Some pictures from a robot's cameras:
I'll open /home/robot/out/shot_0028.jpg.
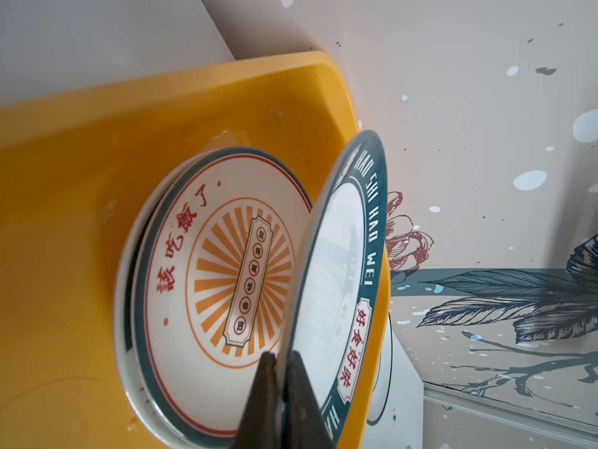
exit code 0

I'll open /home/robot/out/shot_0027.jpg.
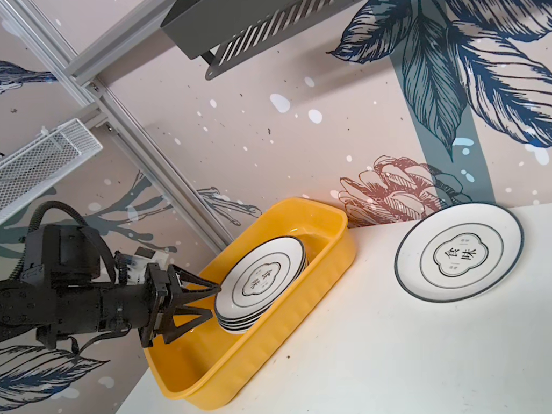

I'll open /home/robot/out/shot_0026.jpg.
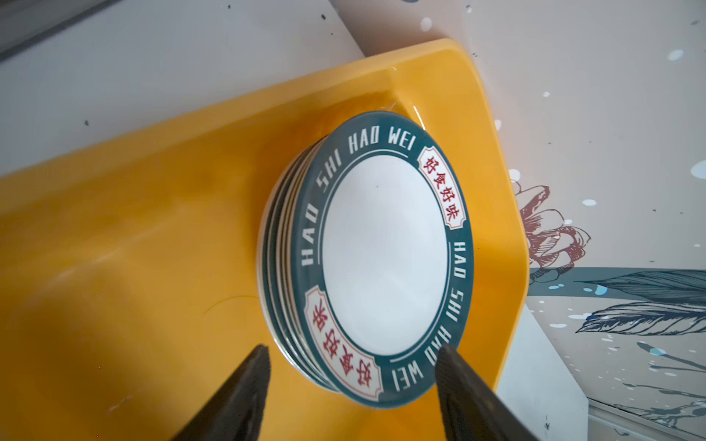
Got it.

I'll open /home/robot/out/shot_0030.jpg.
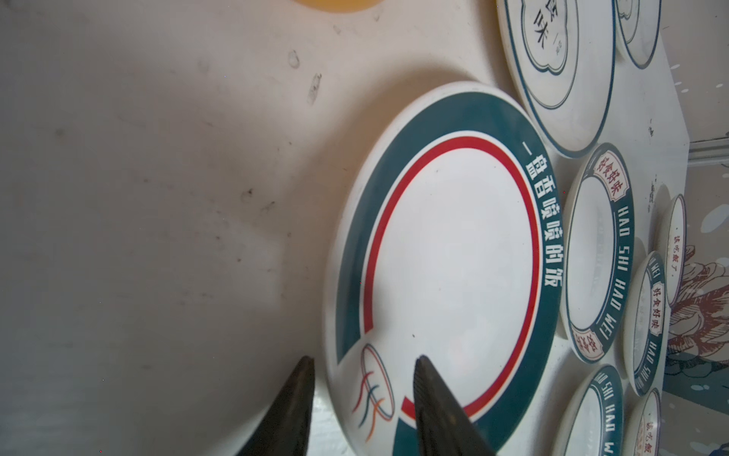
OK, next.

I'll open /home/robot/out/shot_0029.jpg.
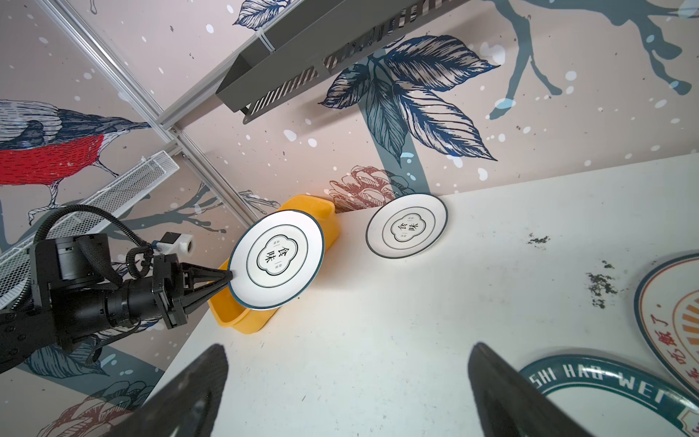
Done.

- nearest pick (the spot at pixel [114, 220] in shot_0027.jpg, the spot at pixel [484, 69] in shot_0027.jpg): the spot at pixel [484, 69] in shot_0027.jpg
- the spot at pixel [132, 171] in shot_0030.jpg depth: 3 in
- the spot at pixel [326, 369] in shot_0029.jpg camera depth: 16 in
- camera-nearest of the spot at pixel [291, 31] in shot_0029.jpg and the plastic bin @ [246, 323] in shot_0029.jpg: the spot at pixel [291, 31] in shot_0029.jpg
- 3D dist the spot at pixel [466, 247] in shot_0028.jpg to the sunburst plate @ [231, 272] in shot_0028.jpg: 13 in
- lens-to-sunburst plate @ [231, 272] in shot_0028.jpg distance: 7 in
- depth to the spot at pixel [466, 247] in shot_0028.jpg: 14 in
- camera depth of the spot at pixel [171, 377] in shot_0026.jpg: 5 in
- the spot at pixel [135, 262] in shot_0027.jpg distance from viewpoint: 23 in
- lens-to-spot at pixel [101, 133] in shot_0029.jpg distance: 24 in
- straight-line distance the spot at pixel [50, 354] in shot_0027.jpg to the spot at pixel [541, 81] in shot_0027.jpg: 33 in
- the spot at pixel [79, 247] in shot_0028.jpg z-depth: 4 in
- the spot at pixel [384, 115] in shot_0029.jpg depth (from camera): 20 in
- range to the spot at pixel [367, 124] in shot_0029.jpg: 21 in
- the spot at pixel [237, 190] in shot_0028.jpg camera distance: 7 in
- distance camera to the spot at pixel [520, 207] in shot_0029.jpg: 17 in
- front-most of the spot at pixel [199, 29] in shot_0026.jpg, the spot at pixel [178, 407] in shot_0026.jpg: the spot at pixel [178, 407] in shot_0026.jpg
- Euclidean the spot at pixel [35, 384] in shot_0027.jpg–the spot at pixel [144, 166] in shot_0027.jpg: 16 in
